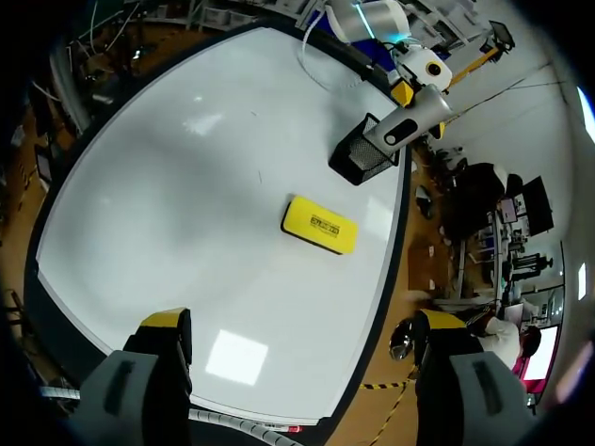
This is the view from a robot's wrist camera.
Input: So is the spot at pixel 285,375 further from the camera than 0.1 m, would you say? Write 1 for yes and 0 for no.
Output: 1
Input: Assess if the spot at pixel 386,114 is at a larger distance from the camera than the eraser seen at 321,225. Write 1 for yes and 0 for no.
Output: 1
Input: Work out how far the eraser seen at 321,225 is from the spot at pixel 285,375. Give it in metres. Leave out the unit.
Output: 0.226
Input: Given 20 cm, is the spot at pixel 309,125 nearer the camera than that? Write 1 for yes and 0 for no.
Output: 0
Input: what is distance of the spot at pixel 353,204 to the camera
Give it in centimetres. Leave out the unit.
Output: 33.9
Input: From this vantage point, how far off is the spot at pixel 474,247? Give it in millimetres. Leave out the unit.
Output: 1903
